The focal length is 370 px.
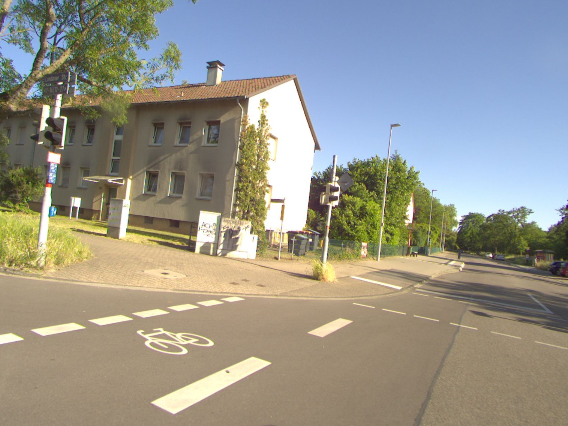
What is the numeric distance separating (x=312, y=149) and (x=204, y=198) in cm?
1028

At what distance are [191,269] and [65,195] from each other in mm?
19710

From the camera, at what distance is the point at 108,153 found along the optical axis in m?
22.9

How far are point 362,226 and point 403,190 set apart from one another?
6.76 m

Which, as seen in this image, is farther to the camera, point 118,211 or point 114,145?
point 114,145

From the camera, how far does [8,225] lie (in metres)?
8.48

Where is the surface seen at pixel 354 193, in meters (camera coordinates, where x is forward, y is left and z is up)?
(27.27, -5.15, 1.39)

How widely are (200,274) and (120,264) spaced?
6.21 ft

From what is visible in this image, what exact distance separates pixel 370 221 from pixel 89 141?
20.2m

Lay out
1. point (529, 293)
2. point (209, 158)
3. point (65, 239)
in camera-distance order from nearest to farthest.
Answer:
point (65, 239)
point (529, 293)
point (209, 158)

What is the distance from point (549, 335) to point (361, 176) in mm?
22443

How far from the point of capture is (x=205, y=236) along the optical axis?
1324 cm

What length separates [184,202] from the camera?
20.2 metres

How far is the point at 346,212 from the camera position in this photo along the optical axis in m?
25.9

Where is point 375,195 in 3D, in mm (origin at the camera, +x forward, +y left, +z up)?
(27518, -6777, 1216)

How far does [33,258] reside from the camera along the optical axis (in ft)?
23.7

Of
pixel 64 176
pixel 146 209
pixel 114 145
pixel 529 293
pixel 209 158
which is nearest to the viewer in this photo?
pixel 529 293

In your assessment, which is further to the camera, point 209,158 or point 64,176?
point 64,176

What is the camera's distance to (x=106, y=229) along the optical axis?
16527 mm

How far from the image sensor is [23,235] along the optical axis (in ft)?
25.3

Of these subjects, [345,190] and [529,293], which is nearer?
[345,190]

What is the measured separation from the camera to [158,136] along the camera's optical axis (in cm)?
2209

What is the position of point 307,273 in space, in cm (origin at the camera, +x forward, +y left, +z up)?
(1193, -74, -188)
